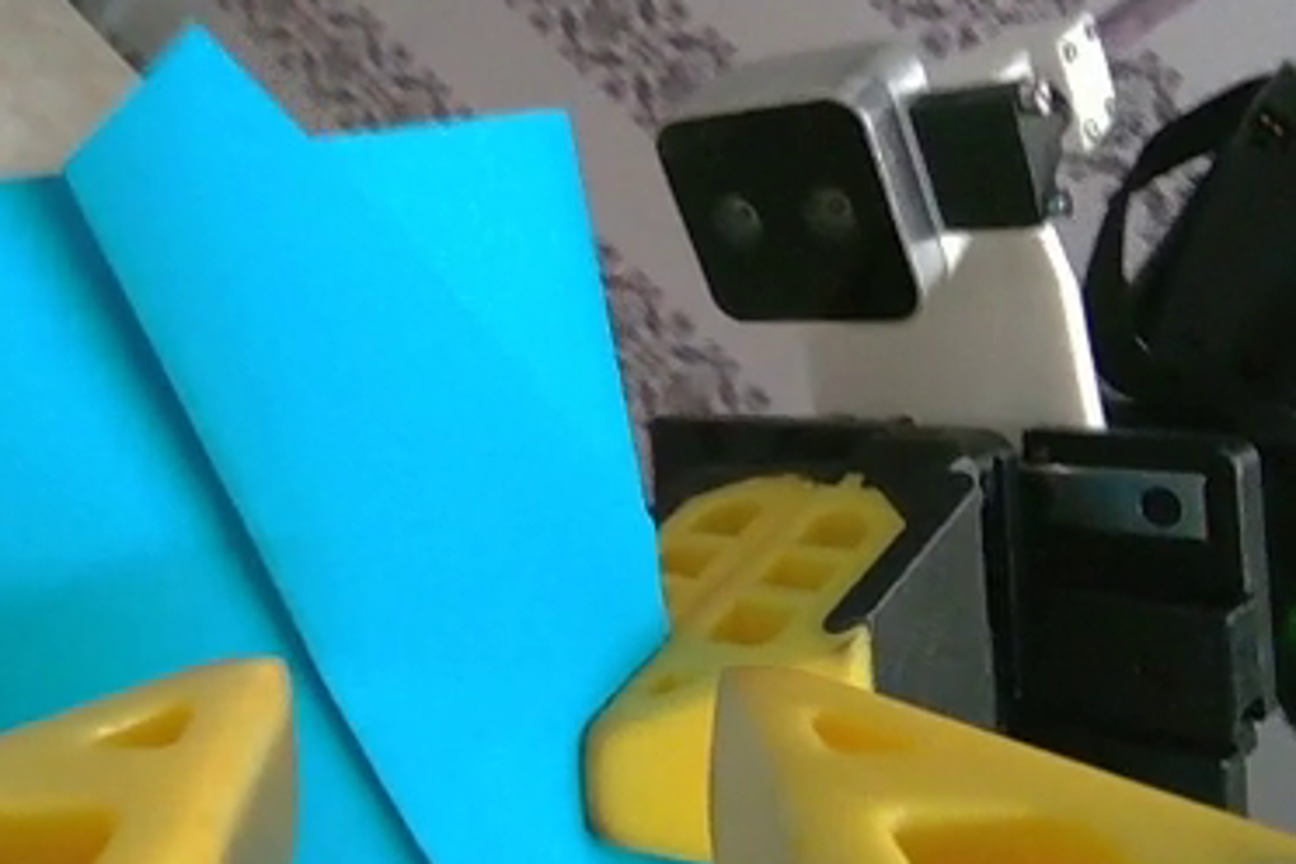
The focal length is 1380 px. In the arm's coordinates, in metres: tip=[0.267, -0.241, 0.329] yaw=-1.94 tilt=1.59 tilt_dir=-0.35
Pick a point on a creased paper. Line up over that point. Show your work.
Creased paper: pixel (273, 433)
Going straight down, the gripper lands: below the picture
Gap right in the picture ≈ -0.015 m
Gap up in the picture ≈ 0.049 m
Picture right, in the arm's axes = (cos(yaw), sin(yaw)) = (cos(-1.94), sin(-1.94)) = (-0.361, -0.933)
Picture up, in the arm's axes = (-sin(yaw), cos(yaw)) = (0.933, -0.361)
Move = gap right * picture right + gap up * picture up = -0.015 * (-0.361, -0.933) + 0.049 * (0.933, -0.361) = (0.051, -0.004) m
Target = tip + move = (0.267, -0.241) + (0.051, -0.004) = (0.318, -0.245) m
Distance to move = sqrt(0.051^2 + (-0.004)^2) = 0.051 m
Lined up already (within 0.02 m)? 0.051 >= 0.02, so no
